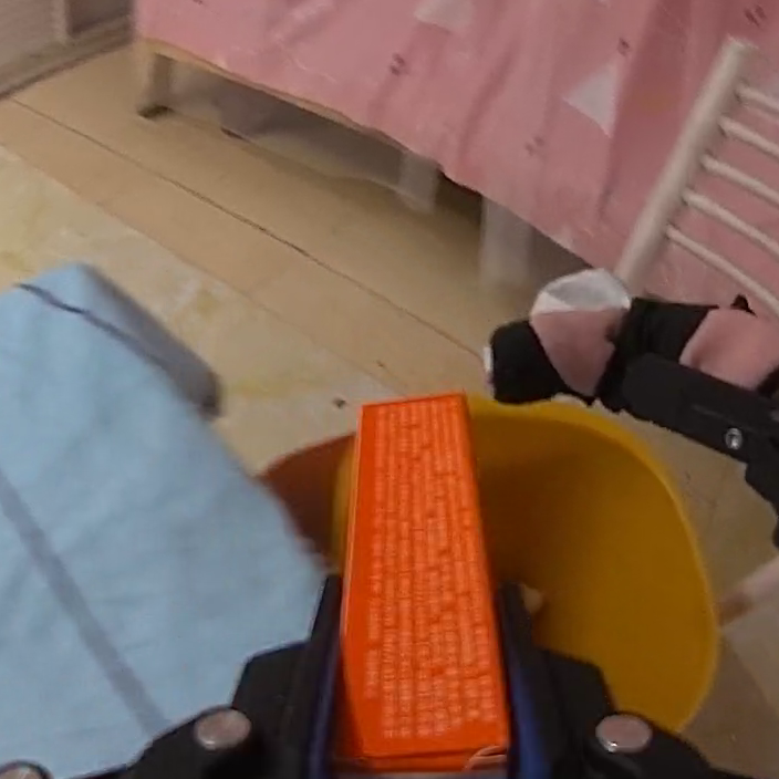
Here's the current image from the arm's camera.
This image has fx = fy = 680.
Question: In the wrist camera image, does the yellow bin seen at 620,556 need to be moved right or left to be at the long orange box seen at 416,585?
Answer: left

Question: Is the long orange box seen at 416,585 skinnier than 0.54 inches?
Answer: no

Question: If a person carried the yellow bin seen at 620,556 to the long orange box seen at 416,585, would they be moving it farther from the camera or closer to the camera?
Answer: closer

